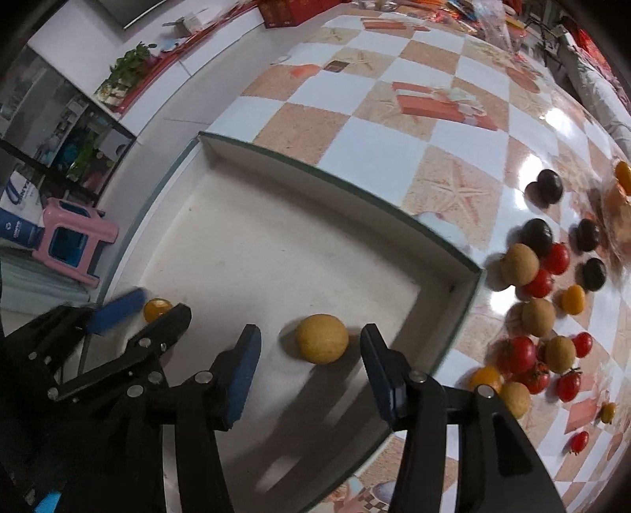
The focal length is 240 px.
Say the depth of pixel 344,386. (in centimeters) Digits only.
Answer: 12.6
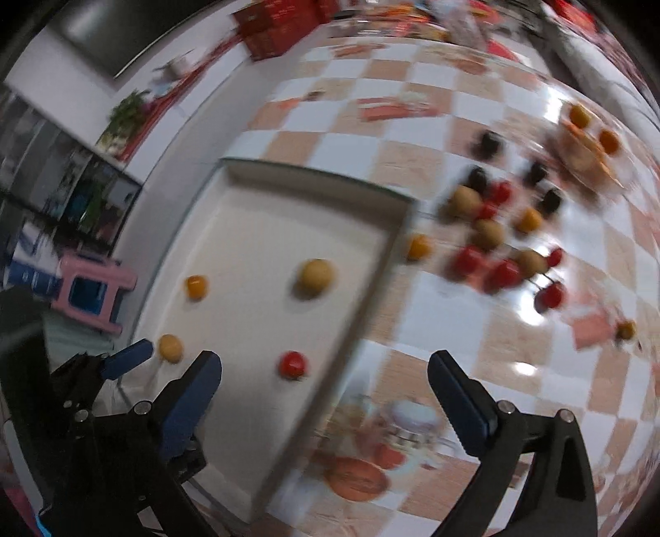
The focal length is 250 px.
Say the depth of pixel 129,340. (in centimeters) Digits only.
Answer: 21.4
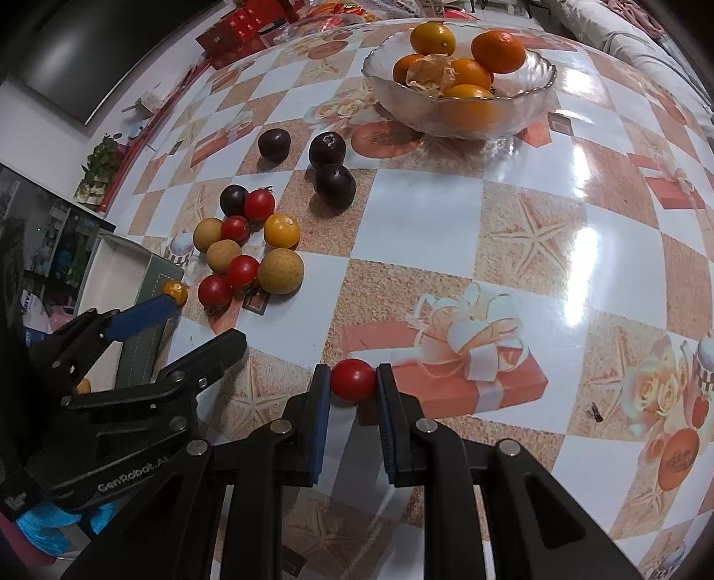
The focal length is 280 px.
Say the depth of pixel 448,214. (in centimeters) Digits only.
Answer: 14.3
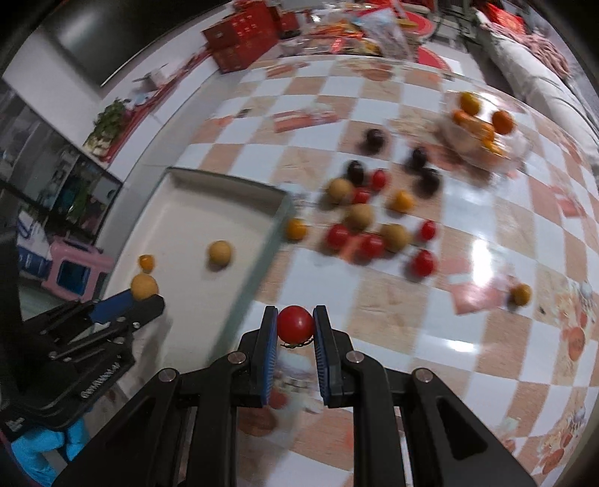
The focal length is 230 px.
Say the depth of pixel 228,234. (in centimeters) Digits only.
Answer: 24.8
